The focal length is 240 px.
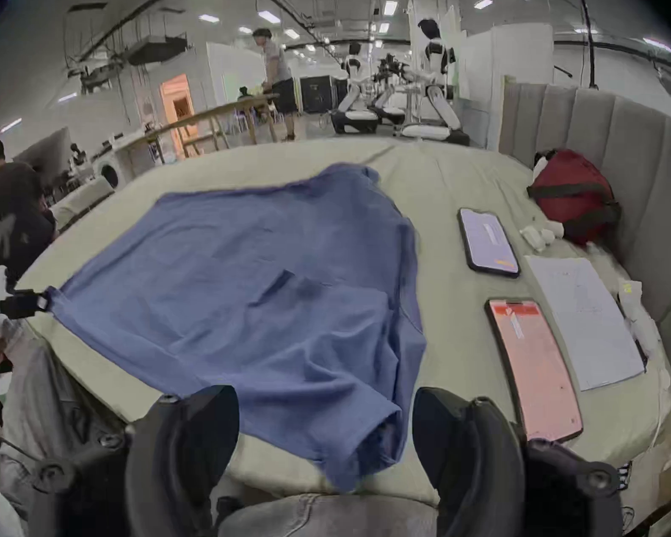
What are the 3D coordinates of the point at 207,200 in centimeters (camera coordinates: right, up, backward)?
(-30.0, 16.7, -50.4)

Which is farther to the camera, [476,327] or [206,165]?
[206,165]

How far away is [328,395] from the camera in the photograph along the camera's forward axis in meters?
0.151

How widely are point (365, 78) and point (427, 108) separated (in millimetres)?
1598

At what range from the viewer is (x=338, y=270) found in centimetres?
27.1

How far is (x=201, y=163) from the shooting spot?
93.8 centimetres

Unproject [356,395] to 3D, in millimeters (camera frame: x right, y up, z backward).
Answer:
(15, -86, -147)

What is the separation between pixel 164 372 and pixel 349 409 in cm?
18.1

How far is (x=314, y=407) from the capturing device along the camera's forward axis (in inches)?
5.97

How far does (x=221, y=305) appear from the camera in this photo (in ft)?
0.806

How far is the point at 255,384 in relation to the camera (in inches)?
6.62

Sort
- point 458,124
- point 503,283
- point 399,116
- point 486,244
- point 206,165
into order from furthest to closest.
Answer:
point 399,116, point 458,124, point 206,165, point 486,244, point 503,283

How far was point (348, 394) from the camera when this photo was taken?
150mm

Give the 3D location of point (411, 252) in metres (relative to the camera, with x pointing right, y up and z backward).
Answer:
(0.096, 0.021, -0.293)

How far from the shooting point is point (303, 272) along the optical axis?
0.274 meters

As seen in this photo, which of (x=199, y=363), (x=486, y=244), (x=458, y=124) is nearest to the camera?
(x=199, y=363)

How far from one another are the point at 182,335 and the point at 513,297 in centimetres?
37.9

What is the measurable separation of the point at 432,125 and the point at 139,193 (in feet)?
8.230

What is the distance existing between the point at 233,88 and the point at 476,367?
27.619ft

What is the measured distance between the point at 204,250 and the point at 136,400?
0.784 ft

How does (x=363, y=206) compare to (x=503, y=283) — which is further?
(x=363, y=206)

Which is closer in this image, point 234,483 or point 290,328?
point 234,483

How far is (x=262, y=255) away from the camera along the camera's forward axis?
1.014 feet
